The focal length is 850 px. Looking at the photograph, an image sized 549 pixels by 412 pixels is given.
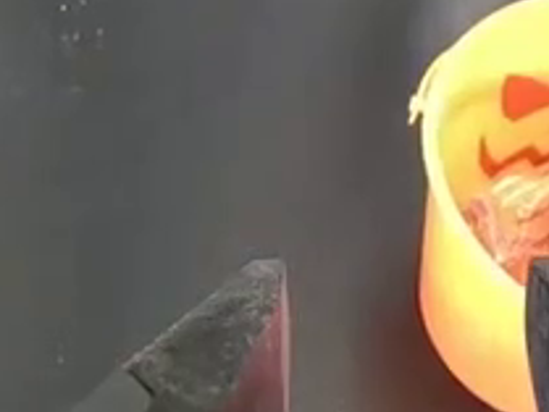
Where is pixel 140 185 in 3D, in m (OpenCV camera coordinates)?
(-0.059, -0.010, 0.386)

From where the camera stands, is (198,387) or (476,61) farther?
(476,61)

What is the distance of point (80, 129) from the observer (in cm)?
40.0

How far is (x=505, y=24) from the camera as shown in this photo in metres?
0.294

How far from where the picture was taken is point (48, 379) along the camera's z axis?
13.41 inches

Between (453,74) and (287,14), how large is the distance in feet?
0.574

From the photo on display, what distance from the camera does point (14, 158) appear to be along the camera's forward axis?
0.391 m

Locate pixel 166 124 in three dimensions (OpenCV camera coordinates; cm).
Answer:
(-5.0, -3.9, 40.3)

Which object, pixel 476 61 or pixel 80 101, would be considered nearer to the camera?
pixel 476 61

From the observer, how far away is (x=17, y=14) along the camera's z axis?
435mm

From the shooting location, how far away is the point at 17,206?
37.9 centimetres

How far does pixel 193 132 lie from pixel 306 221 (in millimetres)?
70

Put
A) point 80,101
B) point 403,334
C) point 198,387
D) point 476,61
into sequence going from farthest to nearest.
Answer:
point 80,101 > point 403,334 > point 476,61 > point 198,387

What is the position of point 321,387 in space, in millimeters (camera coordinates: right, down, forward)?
(19, 71, 342)

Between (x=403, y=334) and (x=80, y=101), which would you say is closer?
(x=403, y=334)

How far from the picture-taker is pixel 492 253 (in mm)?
334

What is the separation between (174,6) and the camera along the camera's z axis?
441 millimetres

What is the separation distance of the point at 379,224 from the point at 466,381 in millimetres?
79

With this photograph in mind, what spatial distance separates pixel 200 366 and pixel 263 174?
0.316 meters

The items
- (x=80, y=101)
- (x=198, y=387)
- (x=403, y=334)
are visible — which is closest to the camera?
(x=198, y=387)

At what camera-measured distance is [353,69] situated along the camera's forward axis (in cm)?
42.3

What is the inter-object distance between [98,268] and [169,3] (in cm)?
15.3

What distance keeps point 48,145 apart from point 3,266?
62mm
